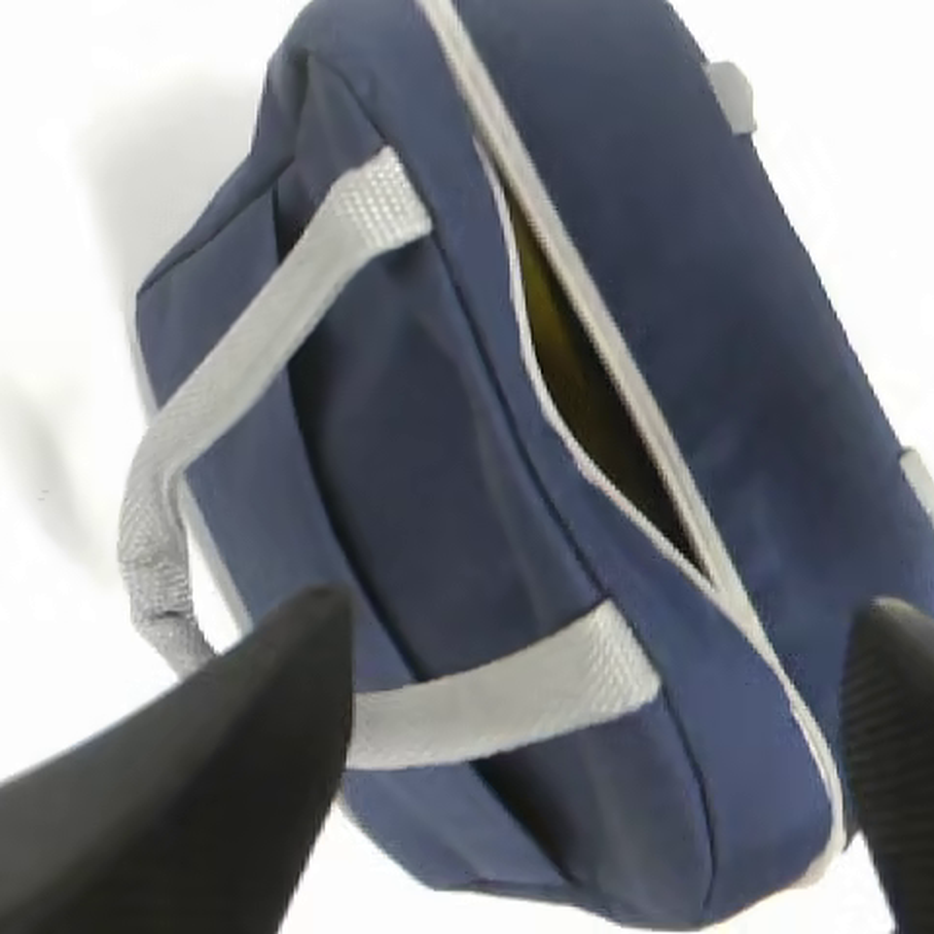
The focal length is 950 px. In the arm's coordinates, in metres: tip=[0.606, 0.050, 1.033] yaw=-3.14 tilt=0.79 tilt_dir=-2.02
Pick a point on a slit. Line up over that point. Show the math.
Slit: pixel (555, 349)
Where the gripper would land: (425, 716)
Error right in the picture: about 0.011 m
Error up in the picture: about 0.069 m
Picture right, in the arm's axes = (cos(yaw), sin(yaw)) = (cos(-3.14), sin(-3.14)) = (-1.000, -0.002)
Picture up, in the arm's axes = (-sin(yaw), cos(yaw)) = (0.002, -1.000)
Move = error right * picture right + error up * picture up = 0.011 * (-1.000, -0.002) + 0.069 * (0.002, -1.000) = (-0.011, -0.069) m
Target = tip + move = (0.606, 0.050) + (-0.011, -0.069) = (0.595, -0.019) m
Length of the move = sqrt((-0.011)^2 + (-0.069)^2) = 0.070 m
Lined up before the move (within 0.02 m)? 0.070 >= 0.02, so no
